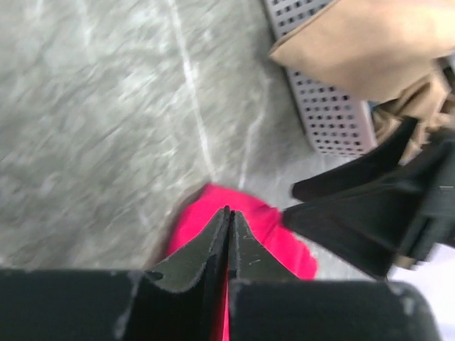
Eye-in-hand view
Query: On which side, left or right, of the fingers is the red cloth @ (263, 217)?
Result: From what I can see, right.
Query: fingertips to the red cloth @ (263, 217), forward component along the approach axis only? Round it.
Result: 7 cm more.
Query: Give me the fingertip distance to the tan cloth @ (372, 44). Round it.
Result: Looks like 22 cm.
